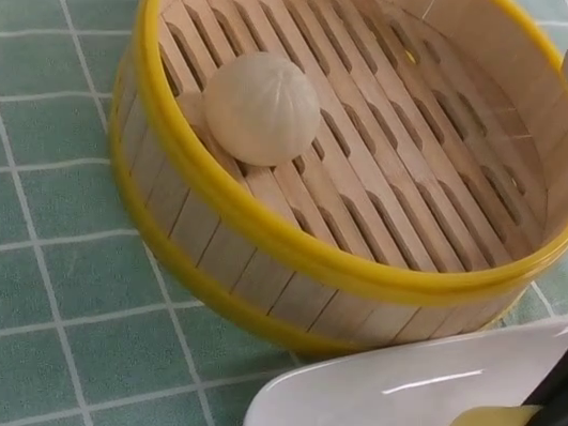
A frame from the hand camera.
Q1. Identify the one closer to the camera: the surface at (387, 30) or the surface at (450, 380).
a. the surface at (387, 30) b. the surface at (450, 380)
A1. b

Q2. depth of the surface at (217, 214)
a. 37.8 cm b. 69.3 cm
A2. a

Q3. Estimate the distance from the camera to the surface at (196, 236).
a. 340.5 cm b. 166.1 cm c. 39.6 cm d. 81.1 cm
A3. c

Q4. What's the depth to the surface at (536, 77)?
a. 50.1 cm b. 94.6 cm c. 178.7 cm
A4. a

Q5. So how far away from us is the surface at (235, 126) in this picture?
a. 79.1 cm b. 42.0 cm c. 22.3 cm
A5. b

